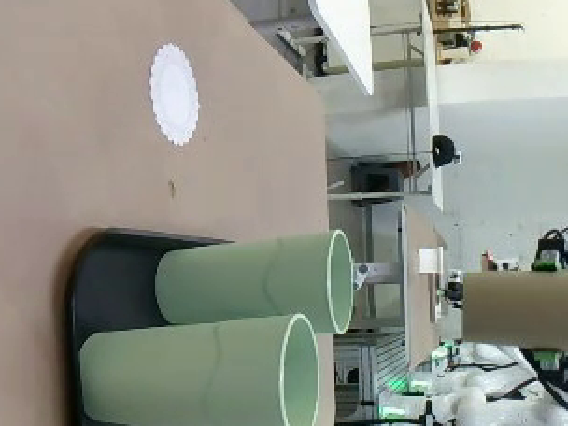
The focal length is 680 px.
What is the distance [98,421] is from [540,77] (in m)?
4.022

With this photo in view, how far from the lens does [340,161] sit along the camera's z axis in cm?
456.4

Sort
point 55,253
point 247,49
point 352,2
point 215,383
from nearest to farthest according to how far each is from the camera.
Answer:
point 215,383, point 55,253, point 247,49, point 352,2

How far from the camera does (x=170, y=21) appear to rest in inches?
25.19

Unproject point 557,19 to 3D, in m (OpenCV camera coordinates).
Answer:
(1.733, -1.315, 4.073)

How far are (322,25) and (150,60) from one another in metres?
0.753

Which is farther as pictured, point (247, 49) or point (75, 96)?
point (247, 49)

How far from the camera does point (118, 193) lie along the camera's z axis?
539 millimetres

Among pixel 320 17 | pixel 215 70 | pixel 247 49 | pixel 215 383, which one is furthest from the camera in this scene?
pixel 320 17

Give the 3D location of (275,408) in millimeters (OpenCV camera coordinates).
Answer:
(-6, 117, 396)

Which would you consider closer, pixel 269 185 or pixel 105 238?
pixel 105 238

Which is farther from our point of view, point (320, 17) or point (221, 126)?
point (320, 17)

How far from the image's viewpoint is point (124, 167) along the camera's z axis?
0.547 metres

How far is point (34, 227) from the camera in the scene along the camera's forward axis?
432 mm

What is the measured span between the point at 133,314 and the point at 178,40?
0.277 metres

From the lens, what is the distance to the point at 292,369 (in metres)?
0.474

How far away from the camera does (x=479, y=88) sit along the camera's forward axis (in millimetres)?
4090

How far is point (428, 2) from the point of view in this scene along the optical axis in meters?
4.162

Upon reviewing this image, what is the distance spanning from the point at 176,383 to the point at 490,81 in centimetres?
401.4

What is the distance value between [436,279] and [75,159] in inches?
100.68

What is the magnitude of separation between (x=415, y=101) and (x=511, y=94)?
0.606 m

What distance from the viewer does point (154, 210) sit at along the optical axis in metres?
0.593

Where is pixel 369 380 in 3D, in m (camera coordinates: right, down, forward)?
(0.311, 0.619, 2.446)
